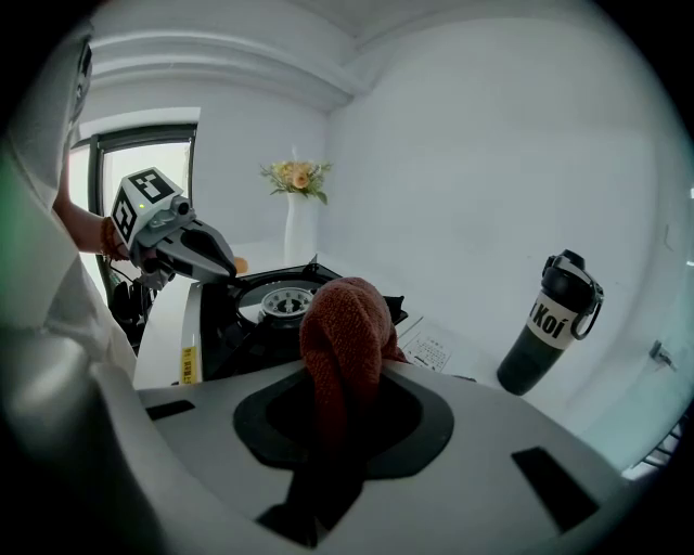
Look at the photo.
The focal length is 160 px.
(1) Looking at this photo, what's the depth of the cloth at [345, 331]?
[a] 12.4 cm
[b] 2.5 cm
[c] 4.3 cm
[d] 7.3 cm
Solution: d
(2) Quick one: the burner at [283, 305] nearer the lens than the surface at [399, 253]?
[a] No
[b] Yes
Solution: b
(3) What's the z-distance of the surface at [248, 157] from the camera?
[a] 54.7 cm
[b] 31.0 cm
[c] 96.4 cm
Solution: c
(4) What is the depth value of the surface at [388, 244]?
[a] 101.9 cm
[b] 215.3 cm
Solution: a
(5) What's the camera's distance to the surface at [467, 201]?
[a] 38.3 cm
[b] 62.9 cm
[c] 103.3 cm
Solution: b
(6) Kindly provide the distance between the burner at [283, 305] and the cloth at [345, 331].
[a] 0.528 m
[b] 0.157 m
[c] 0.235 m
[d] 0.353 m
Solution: b
